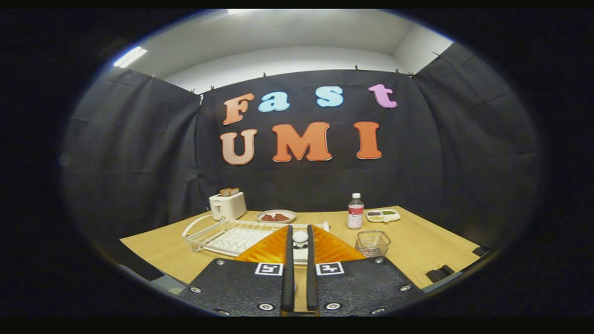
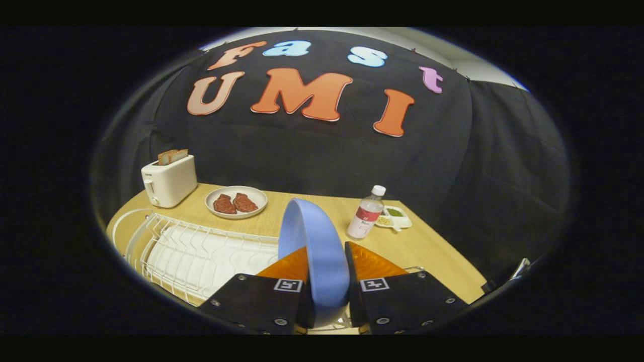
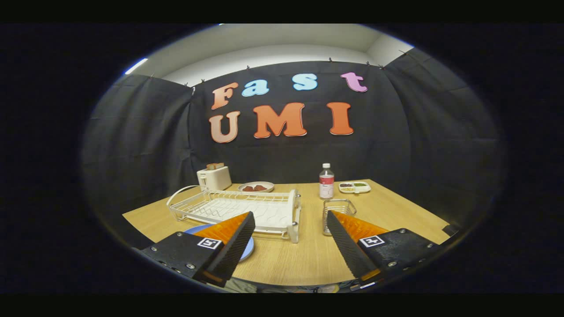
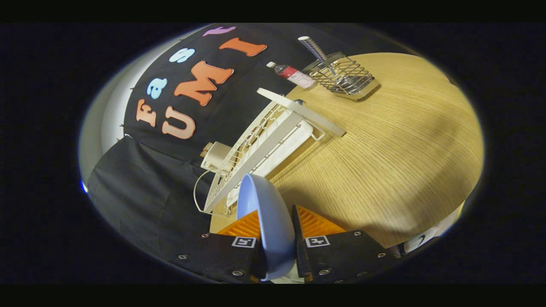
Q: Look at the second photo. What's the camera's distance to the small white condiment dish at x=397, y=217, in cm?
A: 53.2
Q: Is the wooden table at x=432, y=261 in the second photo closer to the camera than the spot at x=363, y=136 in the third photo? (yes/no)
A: Yes.
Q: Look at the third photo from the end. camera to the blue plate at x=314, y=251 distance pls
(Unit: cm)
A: 10.2
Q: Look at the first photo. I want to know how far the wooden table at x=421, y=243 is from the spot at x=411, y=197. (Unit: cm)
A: 52.5
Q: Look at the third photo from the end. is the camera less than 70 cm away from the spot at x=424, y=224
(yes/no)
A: Yes.
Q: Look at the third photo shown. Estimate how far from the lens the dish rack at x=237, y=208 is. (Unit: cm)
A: 50.7
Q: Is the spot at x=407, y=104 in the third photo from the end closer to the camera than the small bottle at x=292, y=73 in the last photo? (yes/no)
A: No.
